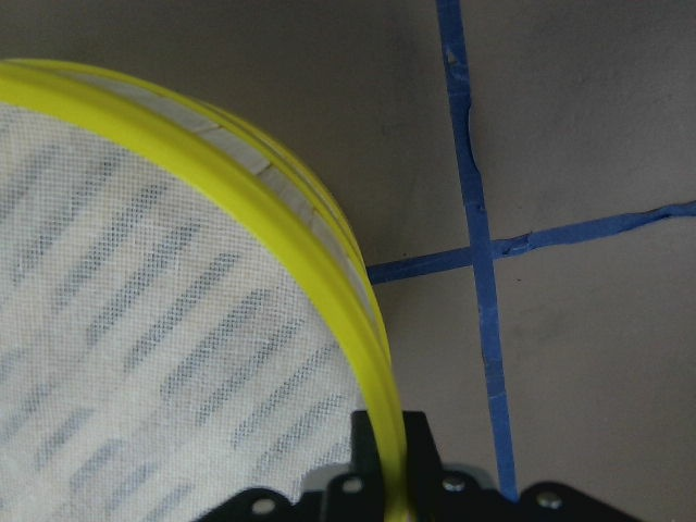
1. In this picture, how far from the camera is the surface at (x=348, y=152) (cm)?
23.3cm
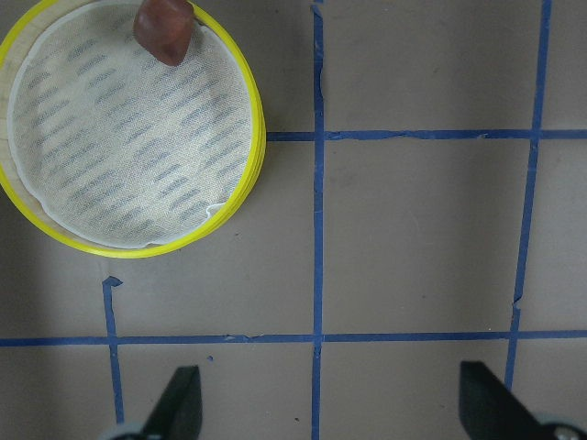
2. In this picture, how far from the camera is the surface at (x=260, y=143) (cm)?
35.2cm
